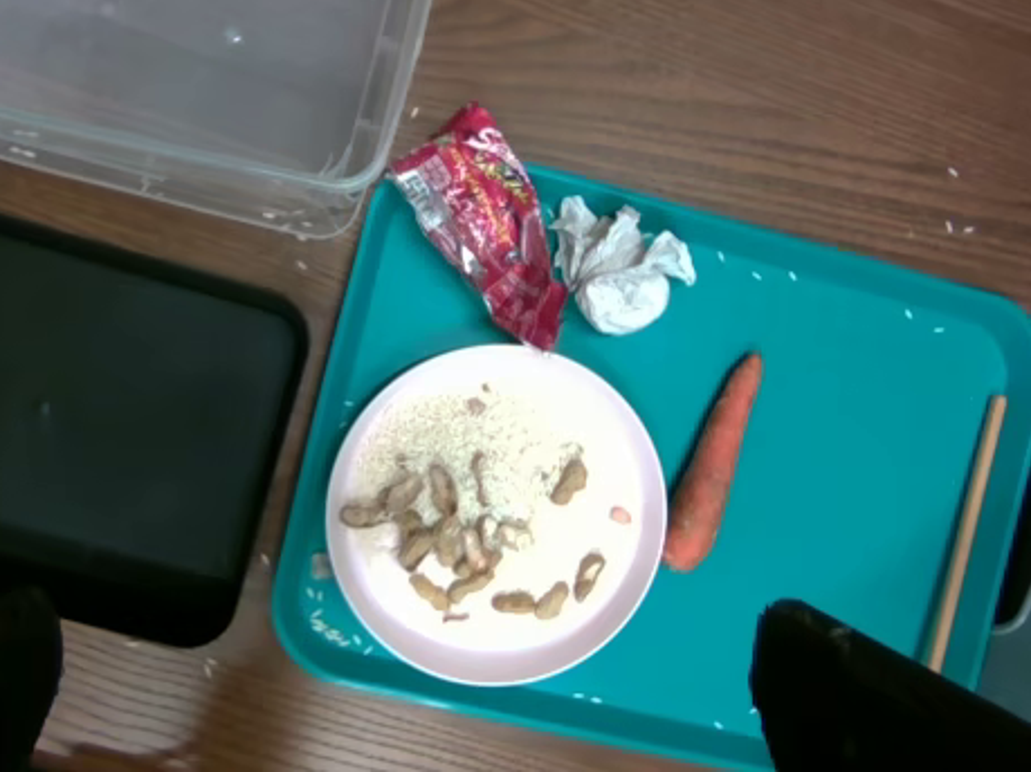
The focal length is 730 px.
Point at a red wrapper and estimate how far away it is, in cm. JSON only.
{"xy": [463, 185], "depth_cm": 38.5}
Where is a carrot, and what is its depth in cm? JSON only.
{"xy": [699, 506], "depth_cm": 39.7}
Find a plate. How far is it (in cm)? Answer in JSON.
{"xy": [537, 649], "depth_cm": 40.7}
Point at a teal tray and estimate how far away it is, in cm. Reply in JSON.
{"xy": [888, 344], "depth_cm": 43.1}
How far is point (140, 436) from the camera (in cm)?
40.0
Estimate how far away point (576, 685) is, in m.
0.420
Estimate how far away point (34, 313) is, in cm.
39.5
